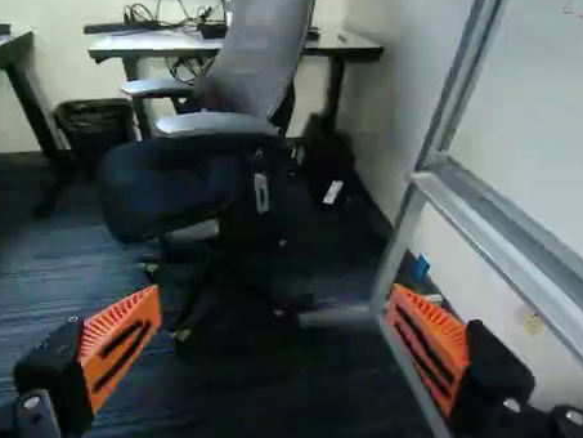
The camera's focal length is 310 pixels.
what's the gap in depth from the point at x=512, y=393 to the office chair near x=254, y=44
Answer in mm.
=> 684mm
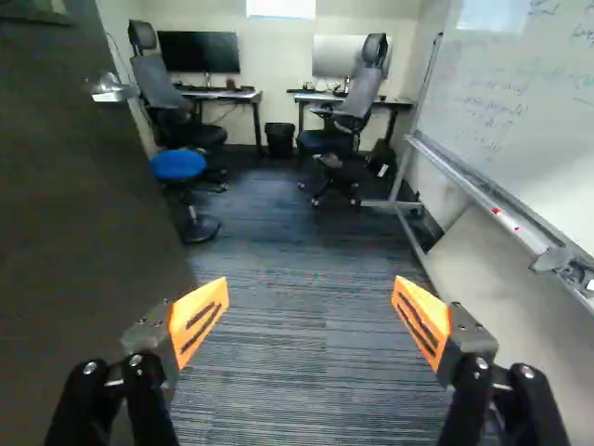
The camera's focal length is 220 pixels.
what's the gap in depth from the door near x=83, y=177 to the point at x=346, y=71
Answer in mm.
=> 1877mm
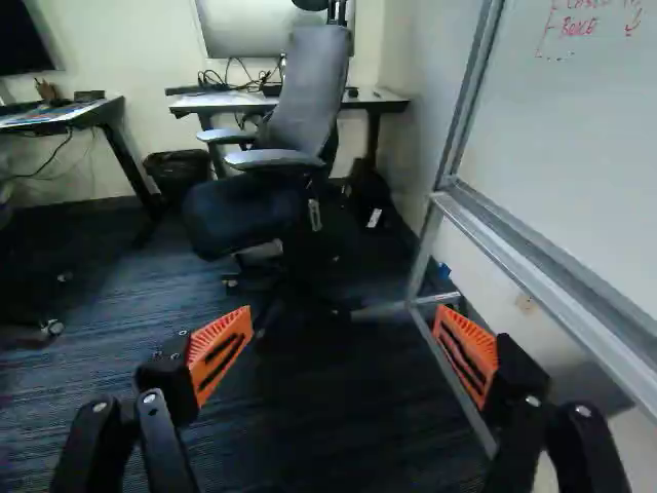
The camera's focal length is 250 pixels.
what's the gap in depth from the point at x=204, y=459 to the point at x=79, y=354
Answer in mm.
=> 240mm
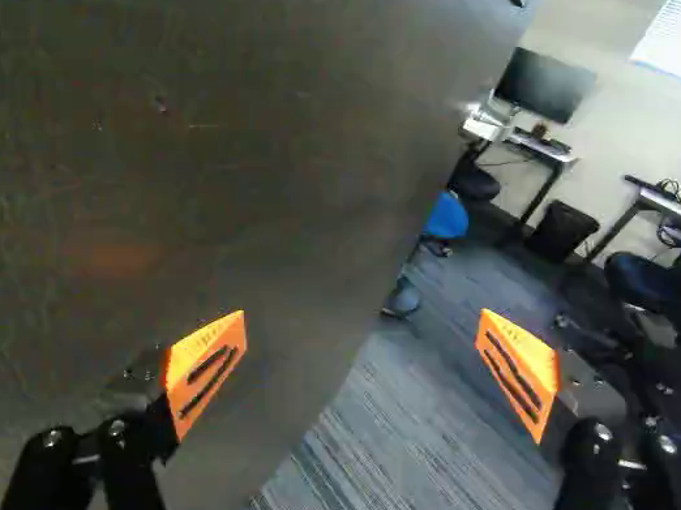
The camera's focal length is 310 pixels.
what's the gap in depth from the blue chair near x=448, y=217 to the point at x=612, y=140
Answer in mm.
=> 904mm
